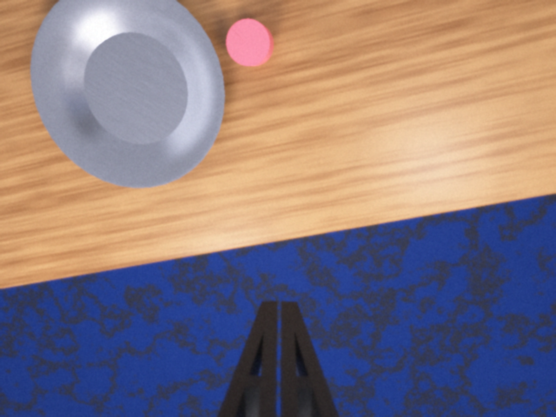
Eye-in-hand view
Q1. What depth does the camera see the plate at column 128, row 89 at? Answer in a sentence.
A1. The estimated depth of the plate at column 128, row 89 from the camera is 360 millimeters.

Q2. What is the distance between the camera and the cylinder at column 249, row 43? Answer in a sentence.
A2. The camera sees the cylinder at column 249, row 43 at a depth of 316 millimeters.

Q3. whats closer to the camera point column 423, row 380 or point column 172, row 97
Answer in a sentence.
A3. Between point column 172, row 97 and point column 423, row 380, the nearer to the camera turns out to be point column 172, row 97.

